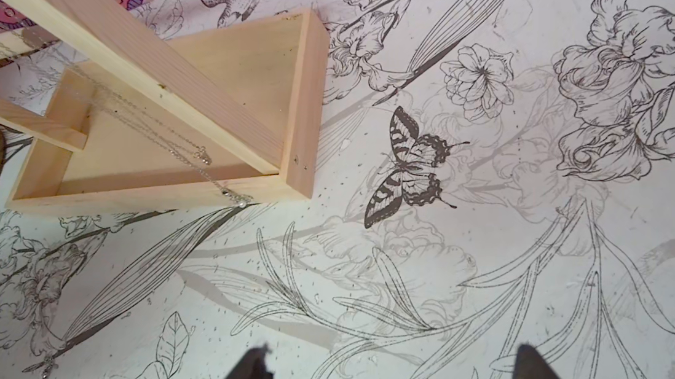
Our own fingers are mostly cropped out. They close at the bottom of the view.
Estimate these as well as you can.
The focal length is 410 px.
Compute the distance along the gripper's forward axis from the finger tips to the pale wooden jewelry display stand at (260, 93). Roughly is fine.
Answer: That'd be 295 millimetres.
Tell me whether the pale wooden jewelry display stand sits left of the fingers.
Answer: Yes.
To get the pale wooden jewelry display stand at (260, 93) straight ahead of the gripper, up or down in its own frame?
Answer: You'd move down.
